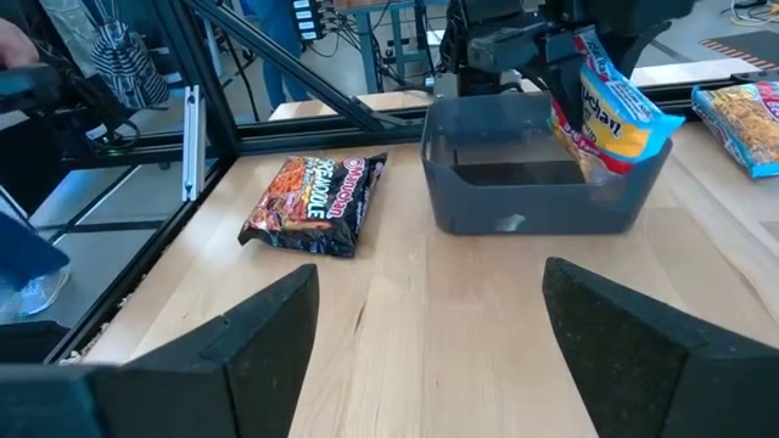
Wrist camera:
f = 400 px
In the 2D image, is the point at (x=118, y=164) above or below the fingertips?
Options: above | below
above
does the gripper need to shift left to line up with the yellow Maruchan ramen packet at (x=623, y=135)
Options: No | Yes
No
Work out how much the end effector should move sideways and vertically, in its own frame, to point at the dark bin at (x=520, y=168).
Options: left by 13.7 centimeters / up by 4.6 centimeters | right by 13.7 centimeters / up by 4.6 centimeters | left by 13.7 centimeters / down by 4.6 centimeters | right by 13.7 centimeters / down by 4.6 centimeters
right by 13.7 centimeters / down by 4.6 centimeters
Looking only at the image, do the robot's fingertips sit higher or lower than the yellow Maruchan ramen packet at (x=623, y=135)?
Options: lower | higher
lower
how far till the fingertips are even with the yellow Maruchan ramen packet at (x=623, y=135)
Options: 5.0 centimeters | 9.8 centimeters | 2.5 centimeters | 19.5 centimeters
19.5 centimeters
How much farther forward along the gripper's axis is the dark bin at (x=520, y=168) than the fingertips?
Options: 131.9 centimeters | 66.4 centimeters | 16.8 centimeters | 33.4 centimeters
33.4 centimeters
